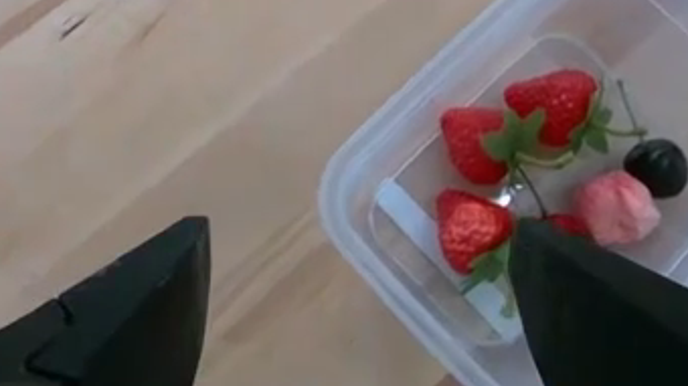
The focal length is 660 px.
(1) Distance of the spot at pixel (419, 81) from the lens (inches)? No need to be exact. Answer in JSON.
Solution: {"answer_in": 9}
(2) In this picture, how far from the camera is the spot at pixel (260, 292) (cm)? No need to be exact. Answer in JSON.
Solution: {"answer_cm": 27}
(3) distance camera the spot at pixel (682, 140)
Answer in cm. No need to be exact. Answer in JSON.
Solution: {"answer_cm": 30}
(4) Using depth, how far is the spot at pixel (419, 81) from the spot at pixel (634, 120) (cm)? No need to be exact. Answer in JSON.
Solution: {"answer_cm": 12}
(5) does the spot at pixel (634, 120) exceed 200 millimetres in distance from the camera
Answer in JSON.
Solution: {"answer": true}
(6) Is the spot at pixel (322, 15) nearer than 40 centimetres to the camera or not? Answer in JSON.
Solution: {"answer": true}
